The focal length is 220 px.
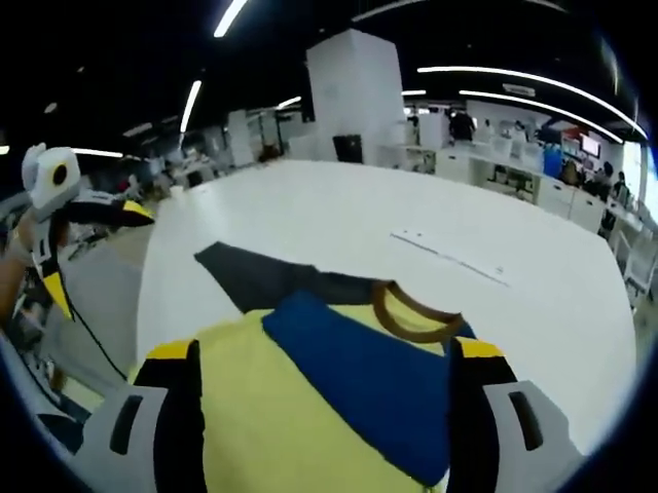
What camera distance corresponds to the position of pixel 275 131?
657.5 cm

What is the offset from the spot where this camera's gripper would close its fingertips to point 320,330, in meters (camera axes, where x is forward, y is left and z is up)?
(0.145, 0.017, -0.055)

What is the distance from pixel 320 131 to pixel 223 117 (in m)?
3.961

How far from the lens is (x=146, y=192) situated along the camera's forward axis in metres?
4.393

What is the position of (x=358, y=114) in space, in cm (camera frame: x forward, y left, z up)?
(246.8, -43.9, 173.7)

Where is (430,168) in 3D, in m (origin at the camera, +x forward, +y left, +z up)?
(3.241, -1.794, 1.323)

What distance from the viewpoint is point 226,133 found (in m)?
5.346

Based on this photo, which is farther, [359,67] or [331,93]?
[331,93]

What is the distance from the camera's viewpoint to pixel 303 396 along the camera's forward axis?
0.195 meters

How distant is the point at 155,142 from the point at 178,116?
3.071 feet

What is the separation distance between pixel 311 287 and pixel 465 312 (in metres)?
0.248

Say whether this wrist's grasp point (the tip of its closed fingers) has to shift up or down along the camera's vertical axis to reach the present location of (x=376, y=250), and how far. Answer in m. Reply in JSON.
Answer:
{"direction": "up", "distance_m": 0.048}

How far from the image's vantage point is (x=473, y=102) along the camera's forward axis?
4.650m

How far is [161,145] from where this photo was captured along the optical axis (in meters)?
4.227

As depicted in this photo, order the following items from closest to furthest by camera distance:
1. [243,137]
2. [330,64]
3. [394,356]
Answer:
[394,356], [330,64], [243,137]

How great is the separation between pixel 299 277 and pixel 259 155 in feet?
24.170

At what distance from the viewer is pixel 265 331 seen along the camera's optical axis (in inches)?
10.99

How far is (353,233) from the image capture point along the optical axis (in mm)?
503

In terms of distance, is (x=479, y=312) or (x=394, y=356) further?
(x=479, y=312)

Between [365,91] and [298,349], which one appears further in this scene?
[365,91]

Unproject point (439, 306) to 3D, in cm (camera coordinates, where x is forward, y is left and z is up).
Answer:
(28.2, -16.9, -8.9)

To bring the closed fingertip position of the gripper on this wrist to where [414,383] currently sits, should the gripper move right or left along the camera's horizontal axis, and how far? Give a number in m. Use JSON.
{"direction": "right", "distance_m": 0.086}

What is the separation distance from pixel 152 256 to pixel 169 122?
6.150 metres

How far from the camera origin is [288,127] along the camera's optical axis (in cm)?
673.8

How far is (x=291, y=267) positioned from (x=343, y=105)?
2.943m

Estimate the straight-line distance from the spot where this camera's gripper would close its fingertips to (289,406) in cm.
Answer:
13.8

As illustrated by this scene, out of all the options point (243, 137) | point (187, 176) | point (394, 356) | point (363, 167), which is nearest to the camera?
point (394, 356)
